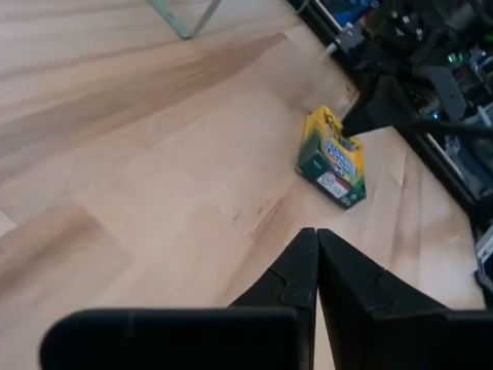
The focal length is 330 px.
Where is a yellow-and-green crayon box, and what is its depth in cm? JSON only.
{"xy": [331, 158], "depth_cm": 32.0}
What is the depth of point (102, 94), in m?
0.209
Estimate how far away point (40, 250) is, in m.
0.145
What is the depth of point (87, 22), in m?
0.233
